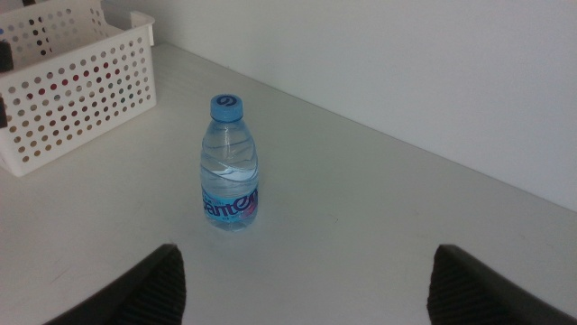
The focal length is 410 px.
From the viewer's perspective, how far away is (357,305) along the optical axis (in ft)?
1.364

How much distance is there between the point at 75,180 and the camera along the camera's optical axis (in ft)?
1.766

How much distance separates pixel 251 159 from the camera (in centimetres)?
42.7

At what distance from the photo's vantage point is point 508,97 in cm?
51.3

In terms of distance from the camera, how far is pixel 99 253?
0.451 meters

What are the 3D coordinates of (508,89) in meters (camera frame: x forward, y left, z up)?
(0.508, -0.273, 0.089)

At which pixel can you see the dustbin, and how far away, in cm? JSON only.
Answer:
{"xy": [77, 90], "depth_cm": 53.3}

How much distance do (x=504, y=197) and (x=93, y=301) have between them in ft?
1.869

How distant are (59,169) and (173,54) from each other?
0.367 metres

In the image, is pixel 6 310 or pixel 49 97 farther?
pixel 49 97

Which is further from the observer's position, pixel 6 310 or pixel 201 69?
pixel 201 69

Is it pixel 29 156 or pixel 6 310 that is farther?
pixel 29 156

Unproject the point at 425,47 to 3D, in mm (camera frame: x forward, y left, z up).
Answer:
(541, -180, 151)

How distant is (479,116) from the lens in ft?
1.801

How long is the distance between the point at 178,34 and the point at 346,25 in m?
0.399

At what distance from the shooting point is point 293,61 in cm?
68.9

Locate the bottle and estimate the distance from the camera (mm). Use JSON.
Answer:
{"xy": [230, 167], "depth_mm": 413}

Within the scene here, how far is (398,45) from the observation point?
1.842ft

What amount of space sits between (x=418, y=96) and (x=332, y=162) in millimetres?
156
